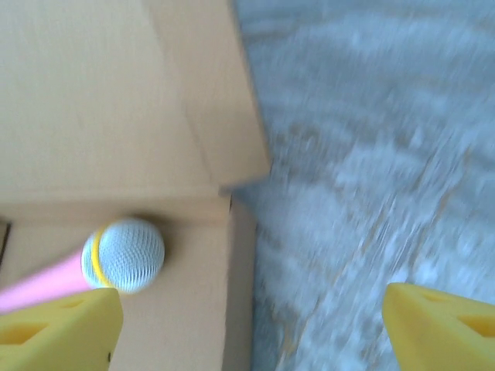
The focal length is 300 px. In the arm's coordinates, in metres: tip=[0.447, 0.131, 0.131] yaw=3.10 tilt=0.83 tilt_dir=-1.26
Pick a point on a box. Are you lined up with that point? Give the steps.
Box: pixel (128, 106)
Spot straight below the gripper: (315, 292)
Gap right in the picture ≈ -0.074 m
Gap up in the picture ≈ 0.097 m
Picture right, in the arm's axes = (cos(yaw), sin(yaw)) = (cos(3.10), sin(3.10)) = (-0.999, 0.042)
Picture up, in the arm's axes = (-sin(yaw), cos(yaw)) = (-0.042, -0.999)
Move = gap right × picture right + gap up × picture up = -0.074 × (-0.999, 0.042) + 0.097 × (-0.042, -0.999) = (0.070, -0.100) m
Target = tip + move = (0.447, 0.131) + (0.070, -0.100) = (0.517, 0.031) m
Length of the move = √(0.070² + (-0.100)²) = 0.122 m
Lined up (within 0.02 m)? 0.122 ≥ 0.02, so no
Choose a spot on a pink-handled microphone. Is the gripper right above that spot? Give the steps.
Pink-handled microphone: pixel (122, 255)
Spot straight below the gripper: (315, 292)
Gap right in the picture ≈ -0.115 m
Gap up in the picture ≈ 0.025 m
Picture right, in the arm's axes = (cos(yaw), sin(yaw)) = (cos(3.10), sin(3.10)) = (-0.999, 0.042)
Picture up, in the arm's axes = (-sin(yaw), cos(yaw)) = (-0.042, -0.999)
Move = gap right × picture right + gap up × picture up = -0.115 × (-0.999, 0.042) + 0.025 × (-0.042, -0.999) = (0.114, -0.030) m
Target = tip + move = (0.447, 0.131) + (0.114, -0.030) = (0.561, 0.101) m
Length of the move = √(0.114² + (-0.030)²) = 0.118 m
Lined up (within 0.02 m)? 0.118 ≥ 0.02, so no
